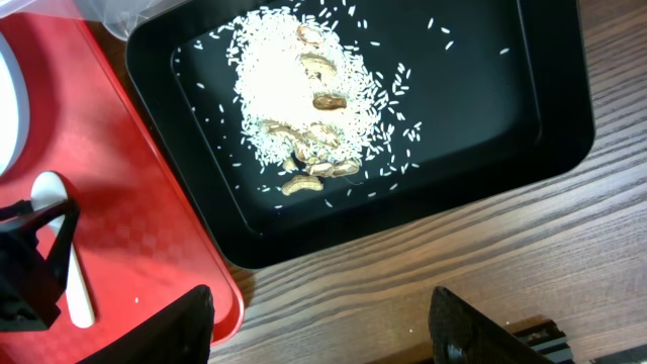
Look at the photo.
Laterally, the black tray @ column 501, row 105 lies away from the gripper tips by 0.132 meters right.
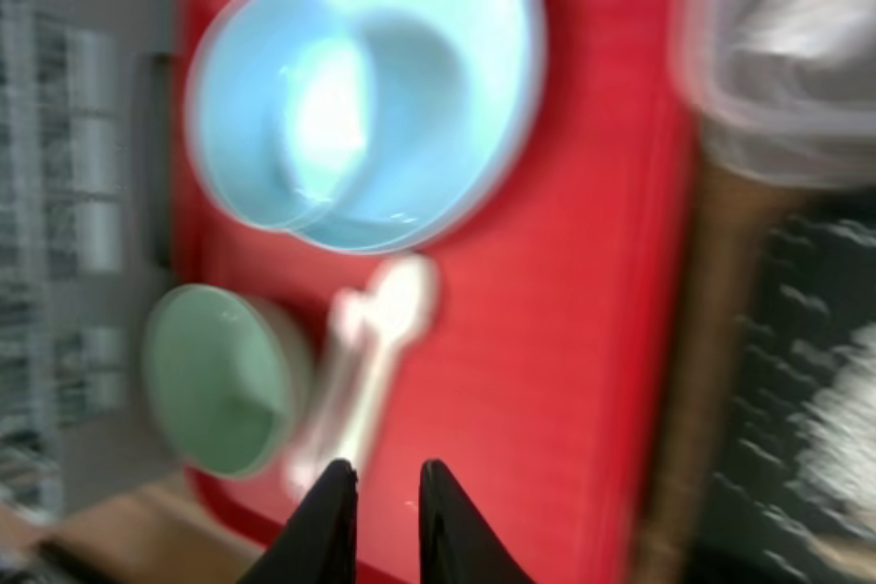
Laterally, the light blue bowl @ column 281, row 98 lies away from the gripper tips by 0.065 meters left.
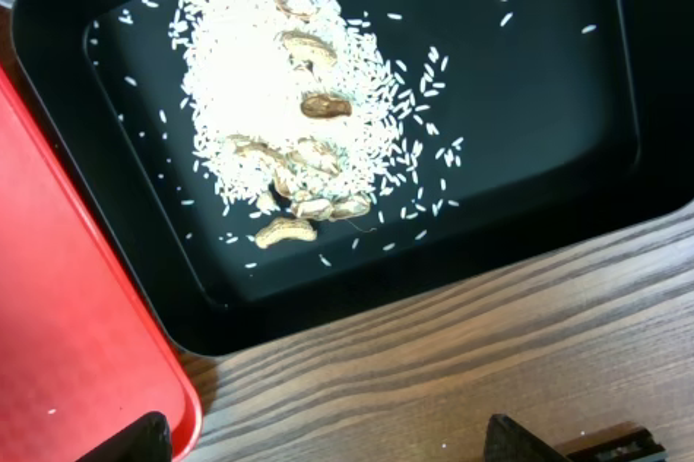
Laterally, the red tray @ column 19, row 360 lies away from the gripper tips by 0.195 meters left.
